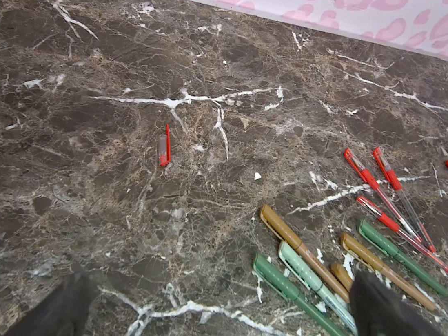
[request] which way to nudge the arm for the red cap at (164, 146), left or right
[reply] Left.
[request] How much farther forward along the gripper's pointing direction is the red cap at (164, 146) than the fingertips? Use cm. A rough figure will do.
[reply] Approx. 22 centimeters.
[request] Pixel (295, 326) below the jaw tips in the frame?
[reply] Yes.
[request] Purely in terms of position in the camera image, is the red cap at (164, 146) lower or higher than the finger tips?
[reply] Higher.
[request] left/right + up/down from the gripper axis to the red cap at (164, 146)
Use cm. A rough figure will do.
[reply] 7 centimeters to the left and 8 centimeters down.
